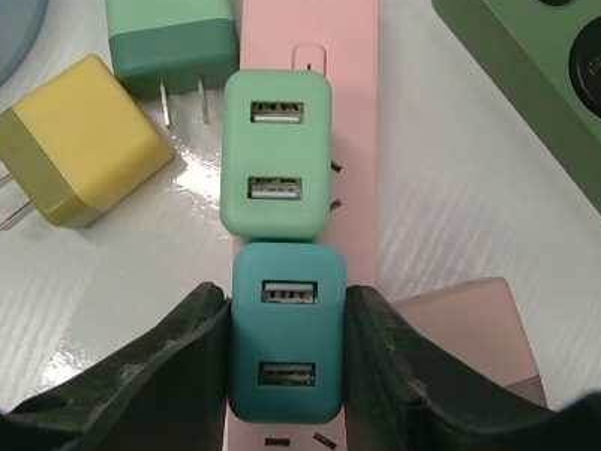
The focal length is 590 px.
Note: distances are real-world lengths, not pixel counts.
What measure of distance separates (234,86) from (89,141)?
0.224ft

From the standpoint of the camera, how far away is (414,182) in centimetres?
21.0

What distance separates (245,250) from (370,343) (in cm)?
4.2

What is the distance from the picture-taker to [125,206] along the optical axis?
0.207 meters

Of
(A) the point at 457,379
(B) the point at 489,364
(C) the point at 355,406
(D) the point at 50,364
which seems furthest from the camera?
(D) the point at 50,364

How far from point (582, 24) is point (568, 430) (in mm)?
183

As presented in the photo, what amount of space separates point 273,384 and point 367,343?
0.033 meters

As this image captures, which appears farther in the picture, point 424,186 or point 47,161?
point 424,186

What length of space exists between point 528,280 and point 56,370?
6.60 inches

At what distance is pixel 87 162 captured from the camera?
182mm

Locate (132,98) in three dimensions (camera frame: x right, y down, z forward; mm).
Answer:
(-58, -44, 203)

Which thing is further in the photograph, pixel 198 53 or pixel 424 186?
pixel 424 186

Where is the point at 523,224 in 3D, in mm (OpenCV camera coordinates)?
(79, -1, 209)

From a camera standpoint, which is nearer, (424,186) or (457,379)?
(457,379)

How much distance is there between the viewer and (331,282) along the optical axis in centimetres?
13.1

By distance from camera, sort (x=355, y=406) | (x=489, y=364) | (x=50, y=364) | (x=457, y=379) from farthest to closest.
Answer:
(x=50, y=364), (x=489, y=364), (x=355, y=406), (x=457, y=379)

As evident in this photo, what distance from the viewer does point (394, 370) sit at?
0.292 feet

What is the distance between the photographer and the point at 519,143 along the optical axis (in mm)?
212

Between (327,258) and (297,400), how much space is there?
32mm

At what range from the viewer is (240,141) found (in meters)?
0.135

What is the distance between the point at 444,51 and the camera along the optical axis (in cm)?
21.4

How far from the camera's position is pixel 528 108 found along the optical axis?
0.205 metres

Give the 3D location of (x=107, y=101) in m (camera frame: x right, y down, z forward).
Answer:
(-0.061, -0.039, 0.184)
